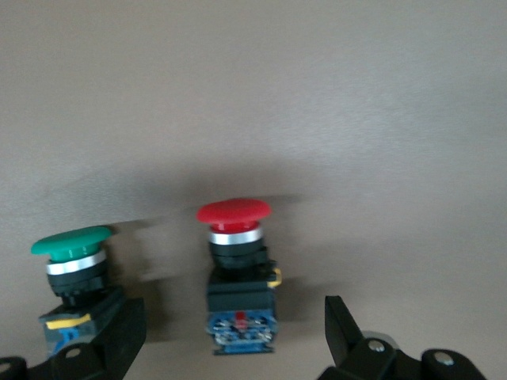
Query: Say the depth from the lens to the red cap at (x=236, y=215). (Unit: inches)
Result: 6.2 in
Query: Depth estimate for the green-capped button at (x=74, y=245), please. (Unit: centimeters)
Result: 16.4 cm
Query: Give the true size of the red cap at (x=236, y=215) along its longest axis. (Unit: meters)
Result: 0.037 m
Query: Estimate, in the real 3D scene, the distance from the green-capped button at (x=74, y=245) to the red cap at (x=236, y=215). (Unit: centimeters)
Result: 8.9 cm
